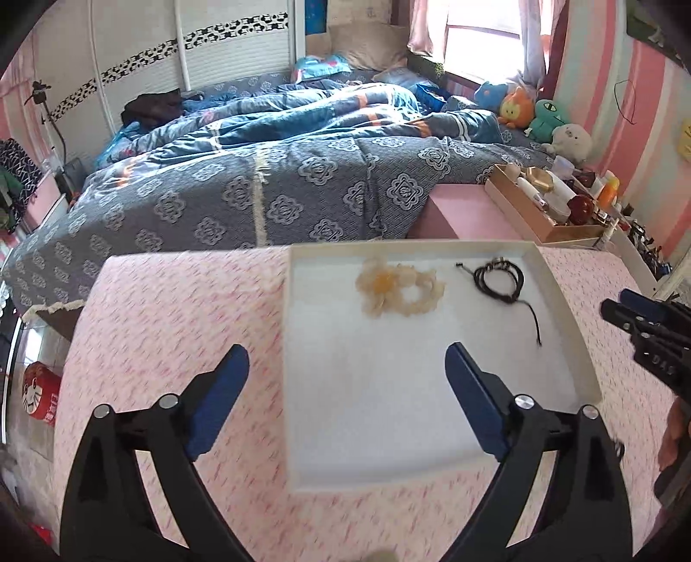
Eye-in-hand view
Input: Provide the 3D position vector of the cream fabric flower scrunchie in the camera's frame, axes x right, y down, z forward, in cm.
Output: [5.4, 1.2, 27.1]
